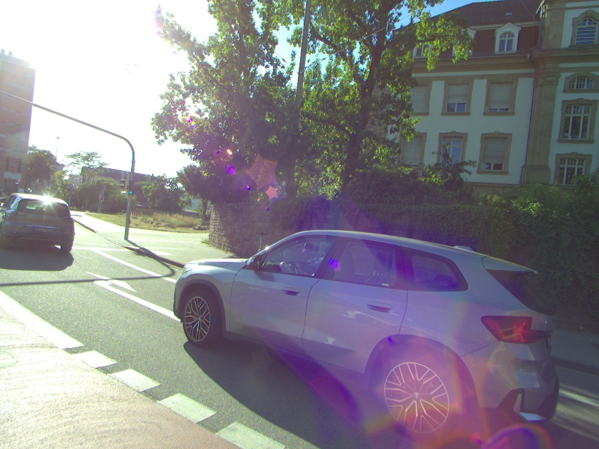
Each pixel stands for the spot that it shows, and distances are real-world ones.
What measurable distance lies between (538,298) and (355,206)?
8743 mm

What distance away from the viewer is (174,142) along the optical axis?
20880 millimetres

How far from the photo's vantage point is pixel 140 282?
27.8 feet

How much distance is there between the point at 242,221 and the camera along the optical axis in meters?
17.0

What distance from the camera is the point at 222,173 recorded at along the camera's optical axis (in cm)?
1845

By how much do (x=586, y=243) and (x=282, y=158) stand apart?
9.94 m

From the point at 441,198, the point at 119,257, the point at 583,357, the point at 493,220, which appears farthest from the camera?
the point at 119,257

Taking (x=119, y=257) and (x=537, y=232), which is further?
(x=119, y=257)

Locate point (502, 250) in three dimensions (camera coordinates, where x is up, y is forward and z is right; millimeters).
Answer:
(-603, 8818, 4744)

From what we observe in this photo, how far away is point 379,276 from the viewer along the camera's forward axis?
4.84 metres

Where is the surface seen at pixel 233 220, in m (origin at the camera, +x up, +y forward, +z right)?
(0.19, 17.94, -3.24)

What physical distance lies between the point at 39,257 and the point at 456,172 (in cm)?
1271

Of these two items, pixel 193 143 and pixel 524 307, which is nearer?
pixel 524 307

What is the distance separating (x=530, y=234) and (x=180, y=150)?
1592 centimetres

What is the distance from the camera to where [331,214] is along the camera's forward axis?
40.1 ft

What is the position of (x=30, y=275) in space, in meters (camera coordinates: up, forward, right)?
(-1.02, 7.43, -5.58)

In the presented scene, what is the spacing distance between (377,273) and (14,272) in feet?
24.7

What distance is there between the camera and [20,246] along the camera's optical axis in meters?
11.9

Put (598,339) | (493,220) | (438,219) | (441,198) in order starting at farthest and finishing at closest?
(441,198), (438,219), (493,220), (598,339)

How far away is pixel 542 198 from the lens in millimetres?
9041

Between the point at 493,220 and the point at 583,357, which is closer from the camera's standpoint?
the point at 583,357

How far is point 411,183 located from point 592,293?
499 cm

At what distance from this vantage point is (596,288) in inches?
316
